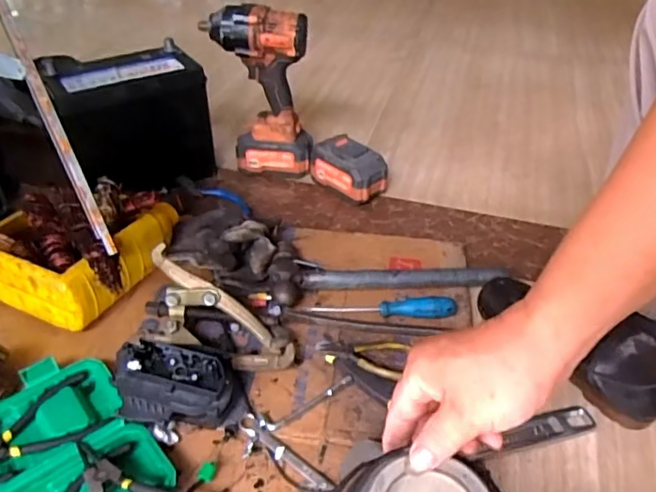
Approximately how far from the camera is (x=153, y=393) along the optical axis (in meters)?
0.585

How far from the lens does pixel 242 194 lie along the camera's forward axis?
0.982 meters

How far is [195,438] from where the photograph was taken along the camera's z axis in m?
0.600

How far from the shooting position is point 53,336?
0.702 metres

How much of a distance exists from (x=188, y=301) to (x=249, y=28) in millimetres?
453

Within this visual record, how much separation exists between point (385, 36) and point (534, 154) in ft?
2.443

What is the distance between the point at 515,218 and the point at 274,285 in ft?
1.503

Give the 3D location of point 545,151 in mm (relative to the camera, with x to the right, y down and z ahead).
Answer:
(451, -196, 1152)

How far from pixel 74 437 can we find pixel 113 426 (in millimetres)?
41

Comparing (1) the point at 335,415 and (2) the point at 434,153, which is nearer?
(1) the point at 335,415

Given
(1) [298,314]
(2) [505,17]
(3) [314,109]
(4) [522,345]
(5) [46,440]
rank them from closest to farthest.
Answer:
(4) [522,345]
(5) [46,440]
(1) [298,314]
(3) [314,109]
(2) [505,17]

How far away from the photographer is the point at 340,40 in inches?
65.70

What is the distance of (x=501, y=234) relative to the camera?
2.977 feet

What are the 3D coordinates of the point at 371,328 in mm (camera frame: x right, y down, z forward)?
(57, 107, 723)

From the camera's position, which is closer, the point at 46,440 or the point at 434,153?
the point at 46,440

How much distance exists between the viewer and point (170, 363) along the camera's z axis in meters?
0.594

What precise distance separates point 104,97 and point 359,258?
456 mm

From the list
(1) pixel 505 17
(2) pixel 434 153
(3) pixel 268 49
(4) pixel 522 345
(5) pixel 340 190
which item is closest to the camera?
(4) pixel 522 345

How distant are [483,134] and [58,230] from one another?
85.9 cm

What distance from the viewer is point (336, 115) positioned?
1.256 m

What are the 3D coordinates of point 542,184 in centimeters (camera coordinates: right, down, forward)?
(40.4, -11.6, 104.5)

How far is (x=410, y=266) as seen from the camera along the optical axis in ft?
2.707

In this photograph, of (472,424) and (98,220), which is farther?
(98,220)
